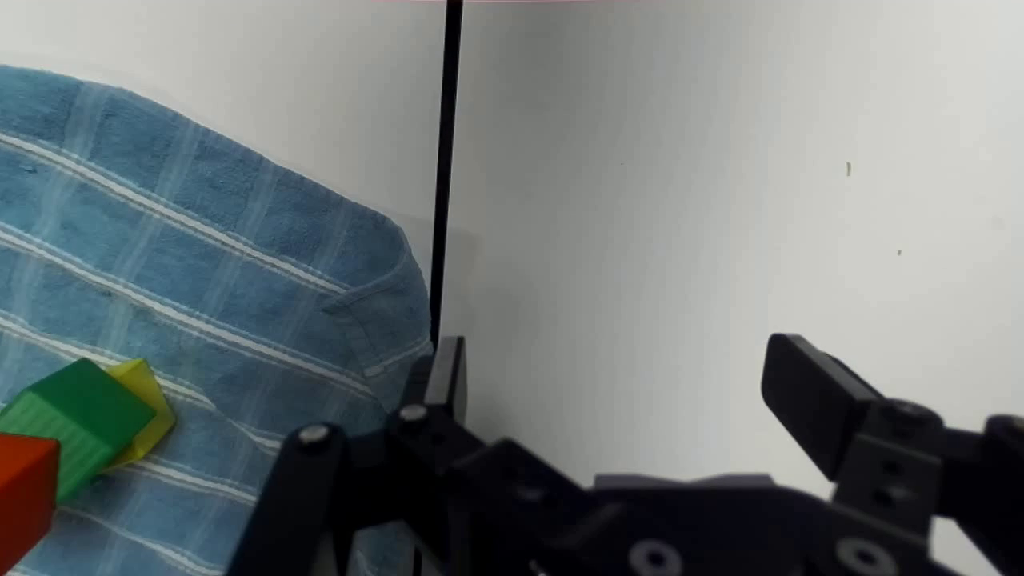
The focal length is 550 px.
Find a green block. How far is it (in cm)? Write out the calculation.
Location: (76, 409)
Edge pixels: (40, 380), (109, 460)
Apparent size = sqrt((109 - 40)^2 + (460 - 380)^2) = 106 px
Actual size: about 5.2 cm
Distance from the camera = focal length * actual size / apparent size = 550 * 5.2 / 106 = 27.0 cm
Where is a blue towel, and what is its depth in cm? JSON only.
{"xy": [194, 262], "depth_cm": 34.5}
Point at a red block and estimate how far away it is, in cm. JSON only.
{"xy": [30, 453], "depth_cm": 25.6}
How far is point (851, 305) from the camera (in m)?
0.43
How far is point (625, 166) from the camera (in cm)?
37.5
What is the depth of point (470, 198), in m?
0.36
